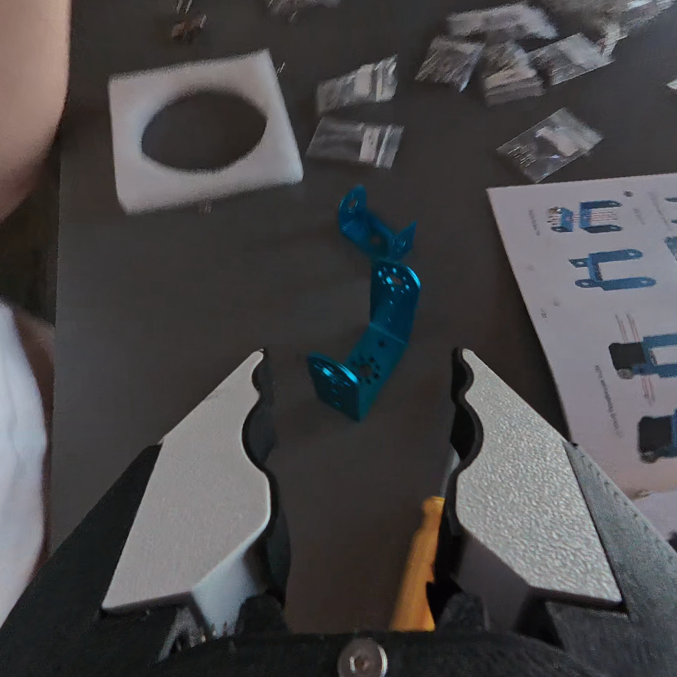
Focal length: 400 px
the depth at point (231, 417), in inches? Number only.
3.9

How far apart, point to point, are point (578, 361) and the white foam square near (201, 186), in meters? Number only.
0.250

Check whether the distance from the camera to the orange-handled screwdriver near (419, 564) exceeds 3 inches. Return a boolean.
true

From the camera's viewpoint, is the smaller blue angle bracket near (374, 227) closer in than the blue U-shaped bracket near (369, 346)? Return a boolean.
false

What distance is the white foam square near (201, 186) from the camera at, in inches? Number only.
10.9

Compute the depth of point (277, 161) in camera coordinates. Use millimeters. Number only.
282

